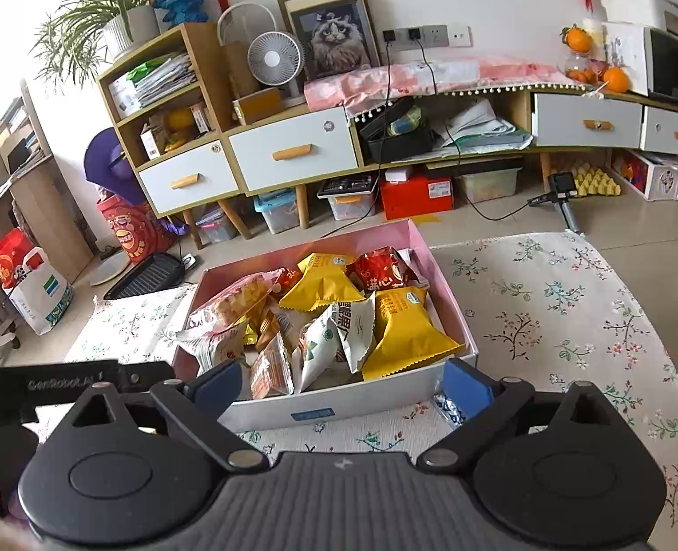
### Measure how far the spot at 412,444 and the spot at 185,249 are from each other. (Unit: inches)
48.2 inches

### Of the spot at 331,377 and the spot at 185,249, is the latter farther from the camera? Yes or no?
yes

### Which lies at the greater depth: the spot at 530,175 or the spot at 412,444?
the spot at 530,175

